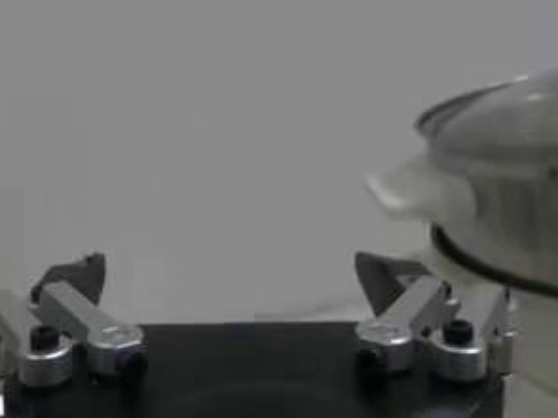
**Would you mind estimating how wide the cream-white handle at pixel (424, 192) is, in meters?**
0.057 m

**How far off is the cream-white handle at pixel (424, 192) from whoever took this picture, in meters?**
0.335 m

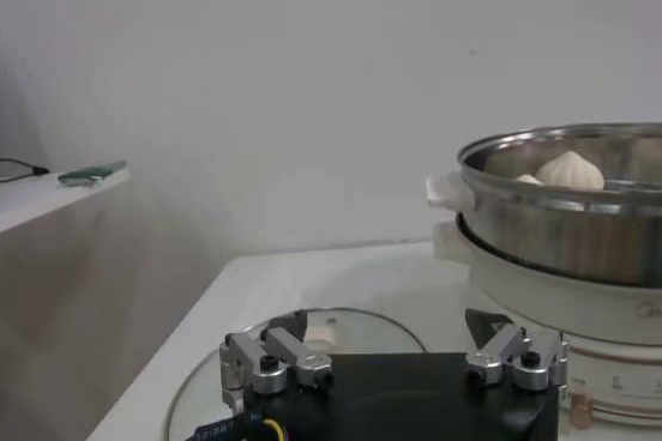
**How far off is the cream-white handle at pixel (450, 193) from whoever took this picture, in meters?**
0.390 m

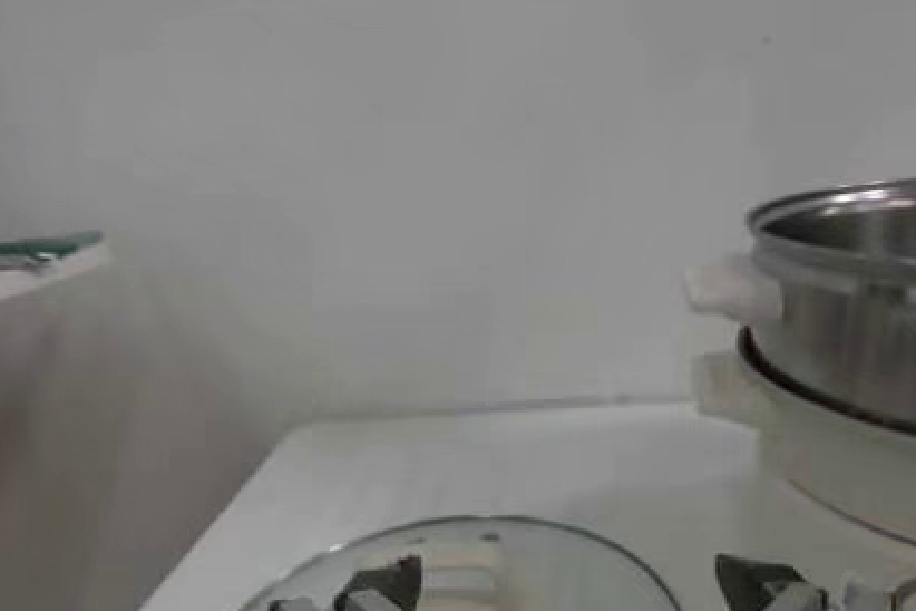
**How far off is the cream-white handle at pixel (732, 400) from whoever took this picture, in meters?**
0.402 m

